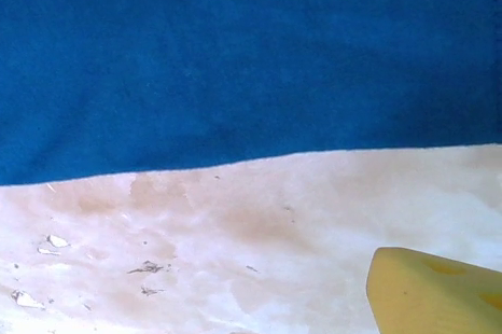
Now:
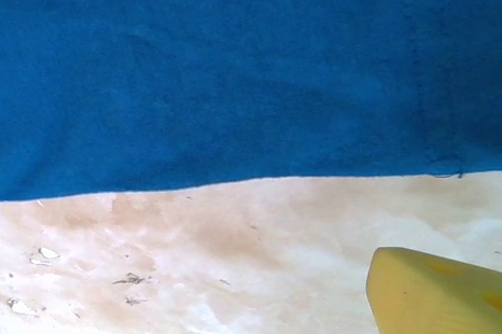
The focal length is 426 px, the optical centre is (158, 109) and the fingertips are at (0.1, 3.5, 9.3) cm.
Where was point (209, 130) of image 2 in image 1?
[248, 99]
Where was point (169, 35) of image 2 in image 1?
out of view
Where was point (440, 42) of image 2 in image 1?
out of view
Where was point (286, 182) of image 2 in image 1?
[329, 157]
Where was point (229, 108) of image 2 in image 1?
[272, 73]
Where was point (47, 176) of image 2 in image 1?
[61, 155]
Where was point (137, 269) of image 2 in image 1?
[155, 257]
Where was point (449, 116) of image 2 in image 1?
out of view
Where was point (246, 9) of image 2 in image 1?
out of view
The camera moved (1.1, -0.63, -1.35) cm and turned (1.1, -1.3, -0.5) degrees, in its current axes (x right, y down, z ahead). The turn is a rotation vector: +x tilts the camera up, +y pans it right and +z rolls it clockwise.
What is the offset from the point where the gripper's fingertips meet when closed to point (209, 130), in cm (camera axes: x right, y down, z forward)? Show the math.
Match in image 1: (248, 99)
Lens distortion: small
Corrected for the turn = (248, 99) rotated by (-1.1, 1.3, 0.5) degrees = (258, 108)
Parallax in x = 258 - 209 = 49 px
Pixels from centre = 258 - 158 = 100 px
Depth = (focal length * move right - pixels from centre * move ahead) / parallax = (426 * 1.1 - 100 * (-1.35)) / 49 = (468.6 - (-135)) / 49 = 603.6 / 49 = 12.3 cm
Right of the camera = (x - centre x) * depth / focal length = (209 - 158) * 12.3 / 426 = 1.5 cm
Down from the camera = (y - centre y) * depth / focal length = (130 - 109) * 12.3 / 426 = 0.6 cm
Offset = (right, down, depth) - fingertips = (1.5, 0.6, 12.3) - (0.1, 3.5, 9.3) = (1.4, -2.9, 3.0) cm
Between the fingers? no
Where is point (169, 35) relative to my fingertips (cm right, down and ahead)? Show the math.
Match in image 1: out of view, so can't triangulate
Depth ≈ 11.2 cm
Right of the camera = (x - centre x) * depth / focal length = (169 - 158) * 11.2 / 426 = 0.3 cm
Down from the camera = (y - centre y) * depth / focal length = (35 - 109) * 11.2 / 426 = -1.9 cm
Offset = (right, down, depth) - fingertips = (0.3, -1.9, 11.2) - (0.1, 3.5, 9.3) = (0.2, -5.4, 1.9) cm
Between the fingers? no
